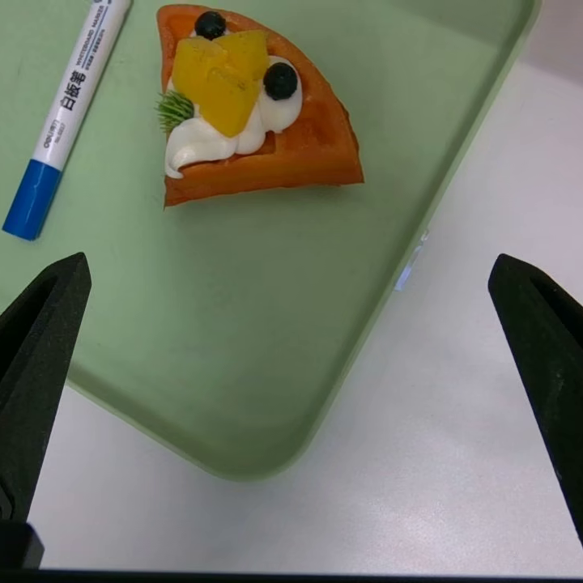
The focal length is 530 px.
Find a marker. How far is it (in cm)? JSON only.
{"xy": [103, 25], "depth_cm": 25.1}
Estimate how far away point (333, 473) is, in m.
0.233
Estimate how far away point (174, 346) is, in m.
0.249
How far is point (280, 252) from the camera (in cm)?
24.4
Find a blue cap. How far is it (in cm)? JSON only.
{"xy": [41, 176], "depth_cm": 25.3}
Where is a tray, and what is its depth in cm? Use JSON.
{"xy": [243, 280], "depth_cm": 24.6}
